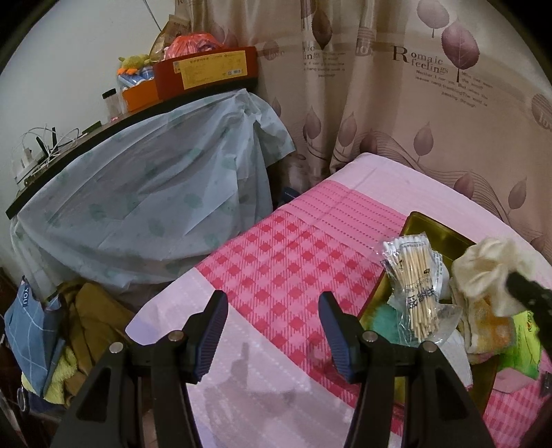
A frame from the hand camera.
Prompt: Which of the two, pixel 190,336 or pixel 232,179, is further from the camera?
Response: pixel 232,179

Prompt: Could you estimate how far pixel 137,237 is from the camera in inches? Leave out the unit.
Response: 22.2

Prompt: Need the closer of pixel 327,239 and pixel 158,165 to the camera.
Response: pixel 327,239

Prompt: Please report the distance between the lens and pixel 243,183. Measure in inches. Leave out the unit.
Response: 27.6

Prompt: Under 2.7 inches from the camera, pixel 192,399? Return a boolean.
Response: False

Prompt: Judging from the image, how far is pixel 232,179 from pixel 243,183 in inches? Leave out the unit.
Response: 1.9

